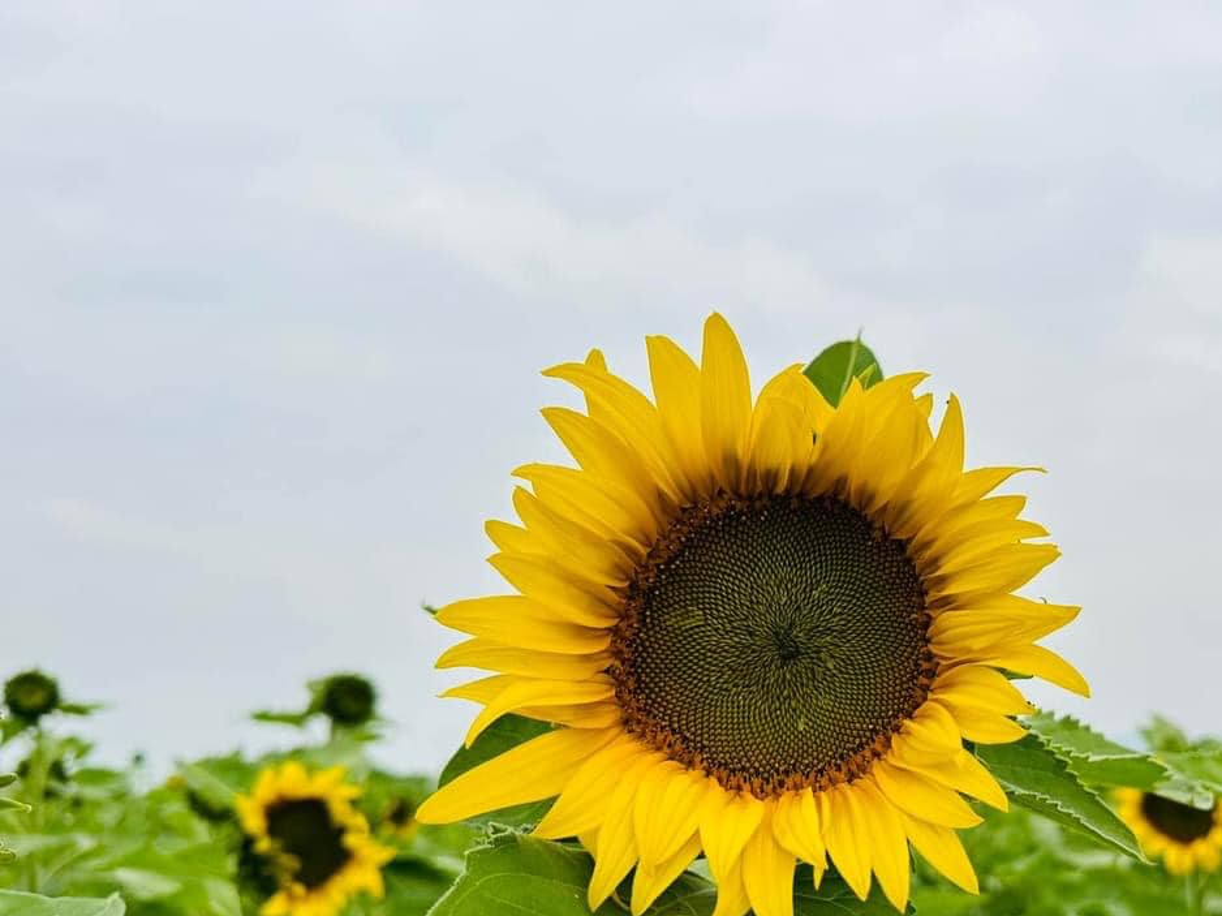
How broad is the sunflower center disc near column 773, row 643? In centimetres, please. Around 10.1 centimetres, I'd say.
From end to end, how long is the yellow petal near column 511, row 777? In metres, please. I'd say 0.069 metres.
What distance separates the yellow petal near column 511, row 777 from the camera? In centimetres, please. Somewhere near 73.6 centimetres.
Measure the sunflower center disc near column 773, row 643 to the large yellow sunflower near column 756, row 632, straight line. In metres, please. About 0.007 metres apart.
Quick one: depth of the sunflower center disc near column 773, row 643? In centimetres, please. 77.3 centimetres or so.
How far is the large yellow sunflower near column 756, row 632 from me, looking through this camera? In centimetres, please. About 77.4 centimetres.
